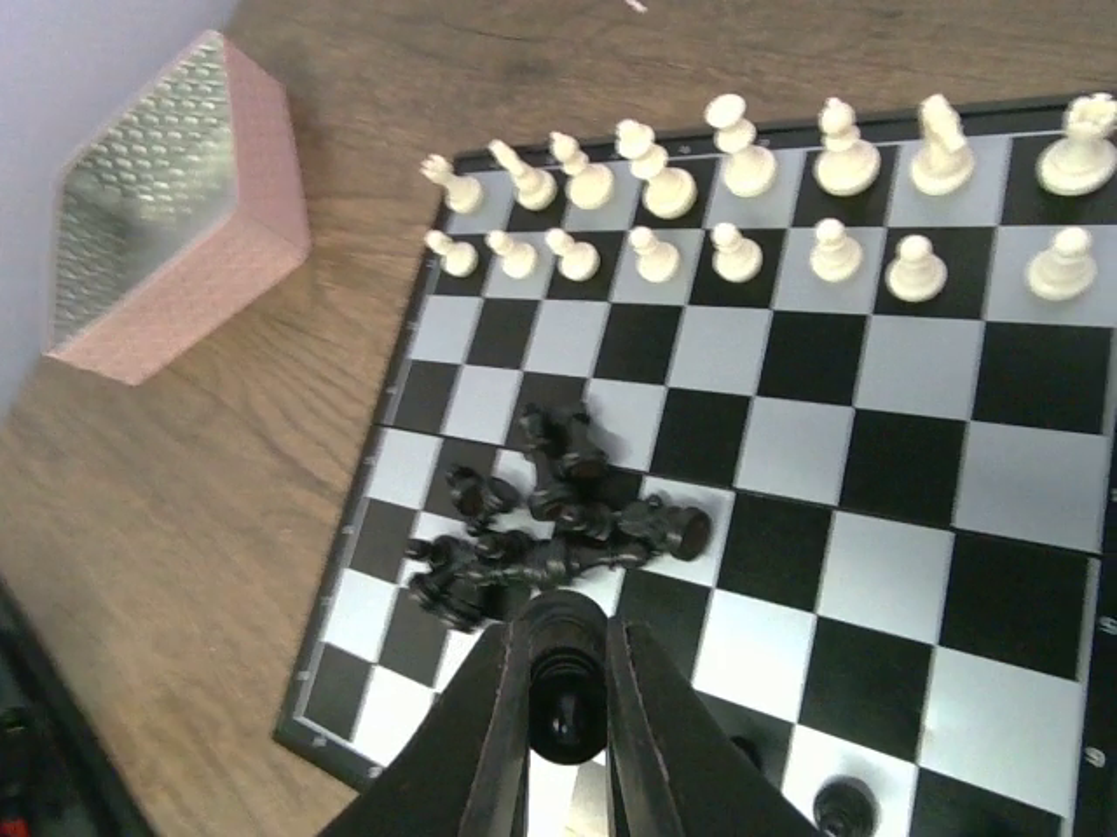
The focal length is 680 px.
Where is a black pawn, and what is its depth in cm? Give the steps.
Position in the image: (843, 802)
Edges: (814, 807), (877, 807)
Apparent span = 877 - 814 = 63 px
Physical span ≈ 1.6 cm
Depth = focal length * physical span / apparent span = 680 * 1.6 / 63 = 17.3 cm
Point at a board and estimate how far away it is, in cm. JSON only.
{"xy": [894, 611], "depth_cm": 19.1}
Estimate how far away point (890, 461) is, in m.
0.203
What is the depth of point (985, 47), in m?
0.243
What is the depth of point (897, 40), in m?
0.260
